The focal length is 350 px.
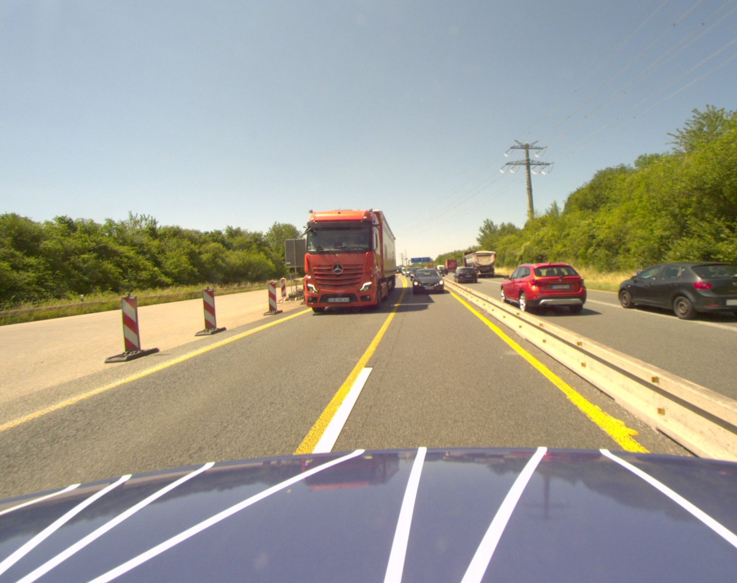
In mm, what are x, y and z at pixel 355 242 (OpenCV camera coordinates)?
(-380, -1985, 14298)

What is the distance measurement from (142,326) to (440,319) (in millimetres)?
11770

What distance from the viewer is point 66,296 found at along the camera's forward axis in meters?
30.9

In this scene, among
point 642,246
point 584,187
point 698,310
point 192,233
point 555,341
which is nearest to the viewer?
point 555,341

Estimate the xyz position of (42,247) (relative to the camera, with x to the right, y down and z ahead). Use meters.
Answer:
(-24.67, -3.56, 31.75)

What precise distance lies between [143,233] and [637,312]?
5160 cm

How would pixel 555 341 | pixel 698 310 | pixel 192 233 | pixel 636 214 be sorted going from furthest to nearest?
pixel 192 233 > pixel 636 214 > pixel 698 310 > pixel 555 341

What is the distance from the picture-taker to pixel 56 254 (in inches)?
1284

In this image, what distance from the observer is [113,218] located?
142 ft

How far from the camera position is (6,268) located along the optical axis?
2738cm

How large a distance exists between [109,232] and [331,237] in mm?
37510

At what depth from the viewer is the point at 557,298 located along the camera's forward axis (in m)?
7.70

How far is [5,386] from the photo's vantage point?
7.19 m

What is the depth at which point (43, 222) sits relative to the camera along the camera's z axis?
35.4 meters

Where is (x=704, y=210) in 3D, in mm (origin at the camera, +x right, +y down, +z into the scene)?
(16499, -3908, 14758)

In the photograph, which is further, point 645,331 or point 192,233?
point 192,233

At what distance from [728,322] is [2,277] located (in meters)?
38.2

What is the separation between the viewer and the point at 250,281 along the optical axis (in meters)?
59.8

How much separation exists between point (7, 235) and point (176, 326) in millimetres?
25709

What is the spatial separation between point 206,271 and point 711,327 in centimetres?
4975

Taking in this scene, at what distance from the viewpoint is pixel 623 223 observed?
68.3 ft

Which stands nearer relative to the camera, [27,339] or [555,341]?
[555,341]

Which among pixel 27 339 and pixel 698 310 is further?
pixel 27 339
